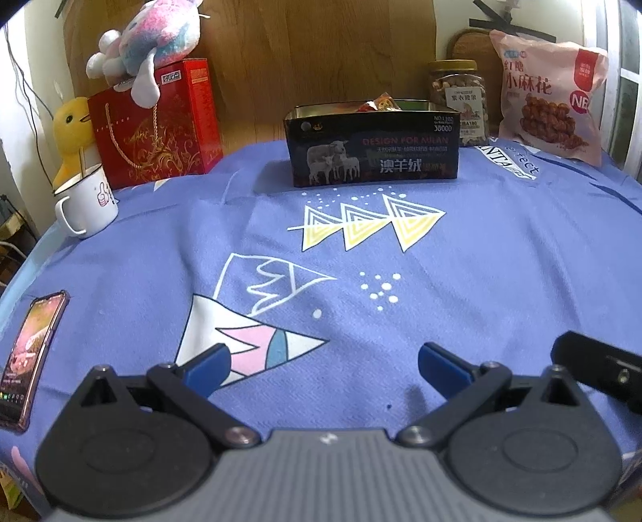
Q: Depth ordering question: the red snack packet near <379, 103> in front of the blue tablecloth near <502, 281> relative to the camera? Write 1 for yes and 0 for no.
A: 0
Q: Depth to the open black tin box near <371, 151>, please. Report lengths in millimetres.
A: 309 mm
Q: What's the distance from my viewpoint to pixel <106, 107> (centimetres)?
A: 32.2 cm
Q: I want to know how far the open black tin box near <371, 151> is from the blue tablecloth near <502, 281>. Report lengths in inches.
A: 7.8 in
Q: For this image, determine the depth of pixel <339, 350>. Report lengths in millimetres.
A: 172 mm
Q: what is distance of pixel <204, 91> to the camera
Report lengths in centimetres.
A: 39.0 cm
